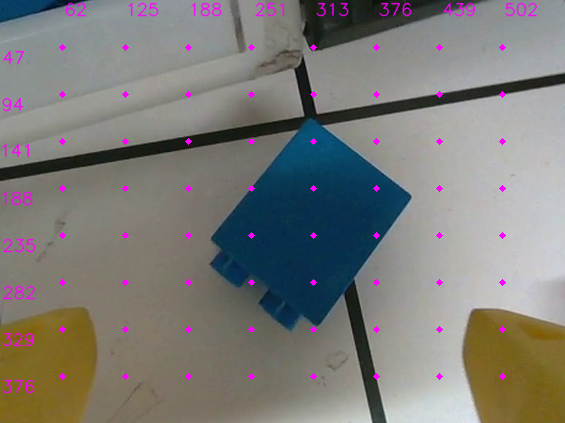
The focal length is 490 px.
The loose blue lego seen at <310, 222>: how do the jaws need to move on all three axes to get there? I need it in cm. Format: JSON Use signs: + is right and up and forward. {"right_cm": 0.7, "up_cm": 0.7, "forward_cm": 2.7}
